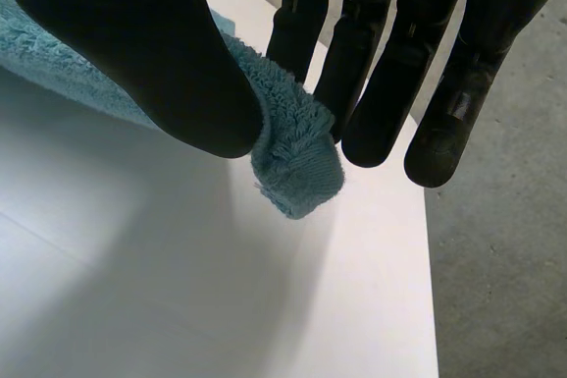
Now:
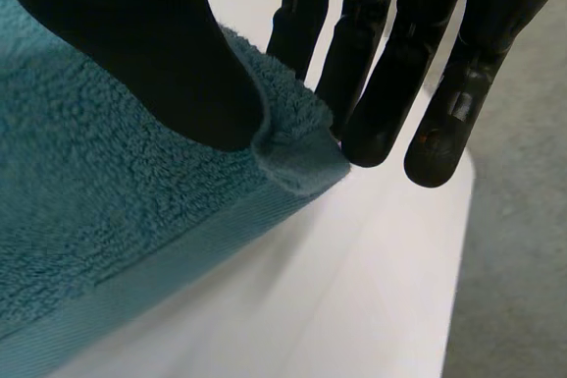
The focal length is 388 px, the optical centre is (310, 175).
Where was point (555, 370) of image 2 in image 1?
[549, 289]
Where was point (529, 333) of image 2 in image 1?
[515, 262]
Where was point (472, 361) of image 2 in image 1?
[476, 309]
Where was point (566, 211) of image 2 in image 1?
[507, 138]
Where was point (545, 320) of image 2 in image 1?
[525, 245]
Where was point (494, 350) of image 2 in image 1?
[492, 290]
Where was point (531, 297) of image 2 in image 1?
[505, 227]
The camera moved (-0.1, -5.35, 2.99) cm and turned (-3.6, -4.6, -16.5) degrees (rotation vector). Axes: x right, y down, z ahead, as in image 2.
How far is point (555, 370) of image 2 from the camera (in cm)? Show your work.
Same point in image 1: (549, 289)
Lens distortion: small
Without the rotation = (549, 289) rotated by (3.6, 4.6, 16.5) degrees = (547, 337)
Disparity in y = 337 - 370 = -33 px
Pixels from centre = 337 - 175 = 162 px
Depth = (focal length * move down - pixels from centre * move ahead) / disparity = (388 * (-5.35) - 162 * 2.99) / (-33) = (-2075.8 - 484.38) / (-33) = -2560.18 / (-33) = 77.6 cm
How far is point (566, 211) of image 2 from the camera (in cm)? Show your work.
Same point in image 1: (507, 138)
Lens distortion: small
Without the rotation = (507, 138) rotated by (3.6, 4.6, 16.5) degrees = (554, 176)
Disparity in y = 176 - 211 = -35 px
Pixels from centre = 176 - 175 = 1 px
Depth = (focal length * move down - pixels from centre * move ahead) / disparity = (388 * (-5.35) - 1 * 2.99) / (-35) = (-2075.8 - 2.99) / (-35) = -2078.79 / (-35) = 59.4 cm
